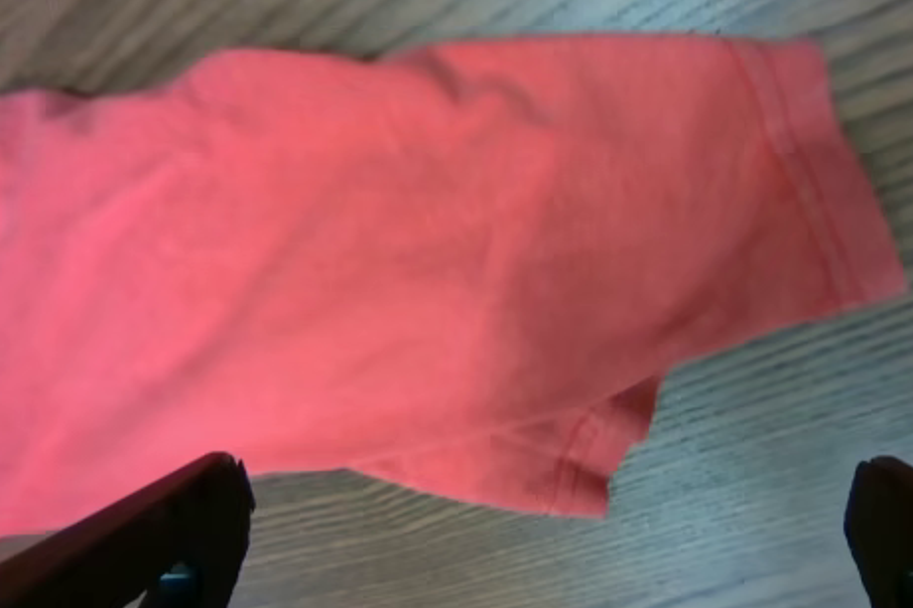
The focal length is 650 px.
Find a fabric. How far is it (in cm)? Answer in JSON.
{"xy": [308, 263], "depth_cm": 22.8}
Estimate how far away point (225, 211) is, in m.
0.231
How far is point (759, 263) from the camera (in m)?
0.189
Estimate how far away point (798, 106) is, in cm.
17.6
